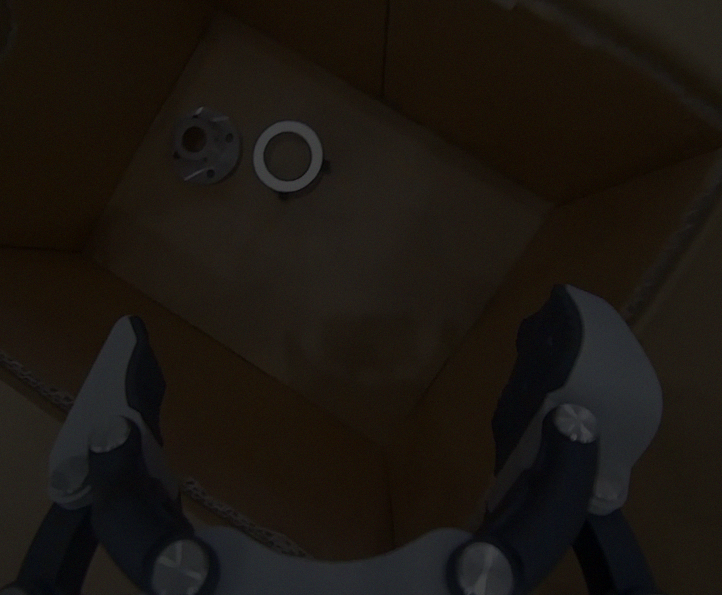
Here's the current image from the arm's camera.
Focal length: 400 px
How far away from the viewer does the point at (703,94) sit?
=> Roughly 5.6 inches
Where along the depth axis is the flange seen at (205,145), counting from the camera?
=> Roughly 11.5 inches
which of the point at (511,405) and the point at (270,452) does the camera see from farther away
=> The point at (270,452)
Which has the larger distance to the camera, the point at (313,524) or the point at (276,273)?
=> The point at (276,273)
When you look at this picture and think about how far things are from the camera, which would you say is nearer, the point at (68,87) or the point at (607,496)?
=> The point at (607,496)
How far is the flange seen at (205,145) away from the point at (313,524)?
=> Roughly 10.3 inches
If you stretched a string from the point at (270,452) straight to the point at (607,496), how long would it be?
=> Roughly 6.8 inches
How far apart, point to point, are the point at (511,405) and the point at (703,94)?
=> Roughly 5.6 inches
